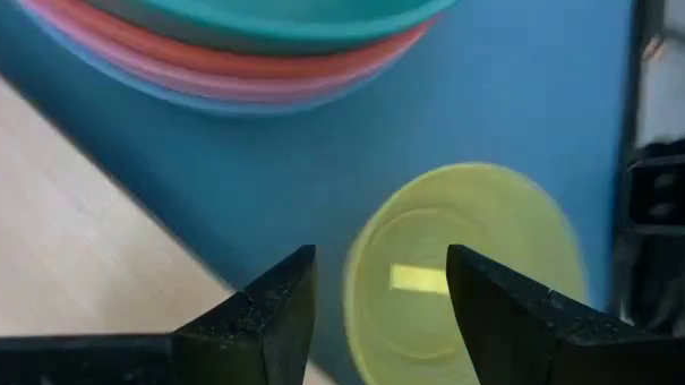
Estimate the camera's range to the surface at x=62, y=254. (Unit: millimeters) 121 mm.
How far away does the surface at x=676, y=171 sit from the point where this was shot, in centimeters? 22.2 cm.
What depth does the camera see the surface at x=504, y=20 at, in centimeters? 24.1 cm.
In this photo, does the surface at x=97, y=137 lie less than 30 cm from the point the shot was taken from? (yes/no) Yes.
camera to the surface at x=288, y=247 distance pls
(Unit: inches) 7.3 in.
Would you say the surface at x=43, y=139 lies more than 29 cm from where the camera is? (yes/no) No.
